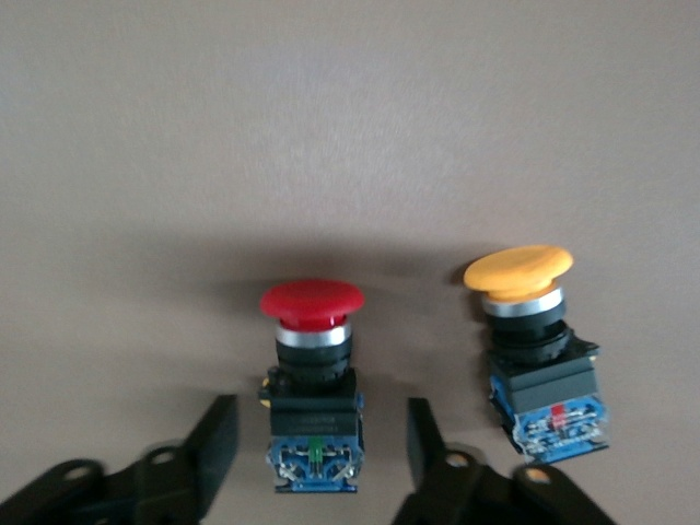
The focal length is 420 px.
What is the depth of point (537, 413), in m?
0.159
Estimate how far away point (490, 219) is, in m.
0.176
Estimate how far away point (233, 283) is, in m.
0.179
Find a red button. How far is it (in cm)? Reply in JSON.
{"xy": [312, 305], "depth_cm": 15.4}
